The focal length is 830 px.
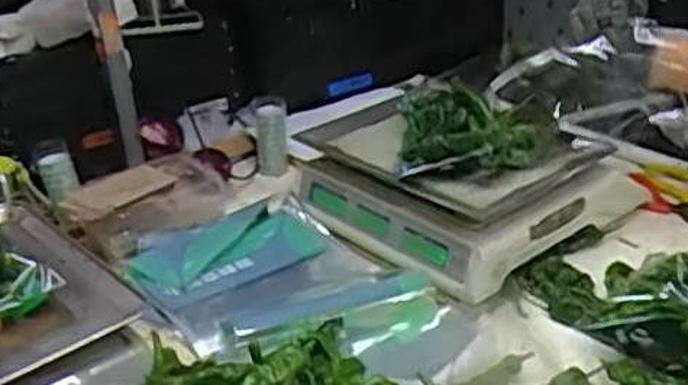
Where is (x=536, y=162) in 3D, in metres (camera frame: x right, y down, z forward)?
(0.225, -0.035, 0.970)

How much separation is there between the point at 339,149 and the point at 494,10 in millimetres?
615

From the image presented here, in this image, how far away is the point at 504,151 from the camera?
0.947m

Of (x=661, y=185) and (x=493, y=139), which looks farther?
(x=661, y=185)

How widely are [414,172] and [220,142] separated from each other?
0.405 meters

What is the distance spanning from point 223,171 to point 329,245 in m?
0.224

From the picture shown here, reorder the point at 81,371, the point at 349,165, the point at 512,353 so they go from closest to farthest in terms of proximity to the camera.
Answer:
the point at 81,371 → the point at 512,353 → the point at 349,165

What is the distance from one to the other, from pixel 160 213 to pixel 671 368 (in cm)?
61.4

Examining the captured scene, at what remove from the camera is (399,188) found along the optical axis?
3.093 ft

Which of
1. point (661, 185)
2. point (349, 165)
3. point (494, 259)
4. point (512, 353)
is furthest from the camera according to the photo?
point (661, 185)

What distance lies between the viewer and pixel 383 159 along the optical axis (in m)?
1.097

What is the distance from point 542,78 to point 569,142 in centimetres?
14.3

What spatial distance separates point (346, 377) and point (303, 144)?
17.67 inches

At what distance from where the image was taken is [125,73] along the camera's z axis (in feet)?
3.871

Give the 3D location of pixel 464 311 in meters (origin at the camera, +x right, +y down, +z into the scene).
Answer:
(0.130, 0.129, 0.893)

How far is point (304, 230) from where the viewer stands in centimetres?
104.3

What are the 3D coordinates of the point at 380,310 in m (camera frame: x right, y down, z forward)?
(0.040, 0.130, 0.908)

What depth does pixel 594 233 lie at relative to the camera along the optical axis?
1.008 m

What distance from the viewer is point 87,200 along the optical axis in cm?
101.9

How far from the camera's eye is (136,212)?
3.365 feet

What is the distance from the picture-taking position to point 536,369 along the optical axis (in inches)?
32.08
